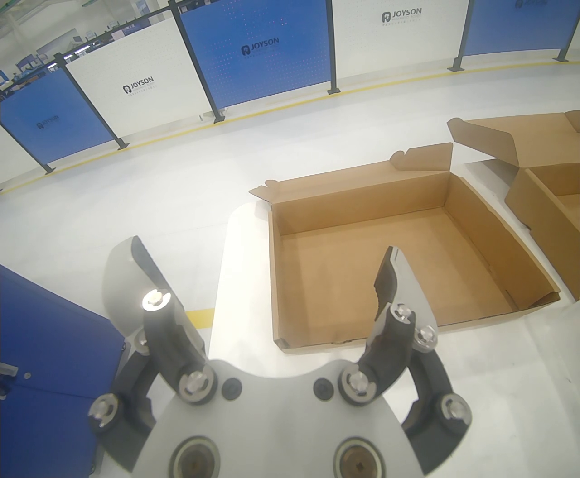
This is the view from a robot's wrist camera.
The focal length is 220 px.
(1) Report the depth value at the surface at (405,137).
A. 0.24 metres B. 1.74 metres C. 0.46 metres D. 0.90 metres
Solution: B.
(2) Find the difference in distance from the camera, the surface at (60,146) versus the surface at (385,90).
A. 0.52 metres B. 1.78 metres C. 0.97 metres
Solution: A.
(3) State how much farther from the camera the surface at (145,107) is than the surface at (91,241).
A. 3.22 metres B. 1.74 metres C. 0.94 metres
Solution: C.
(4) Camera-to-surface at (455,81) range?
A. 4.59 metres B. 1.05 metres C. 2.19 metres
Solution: C.
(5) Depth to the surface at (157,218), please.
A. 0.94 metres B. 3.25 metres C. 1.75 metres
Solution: C.
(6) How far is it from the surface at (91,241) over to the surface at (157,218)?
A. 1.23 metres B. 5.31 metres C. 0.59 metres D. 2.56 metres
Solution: C.
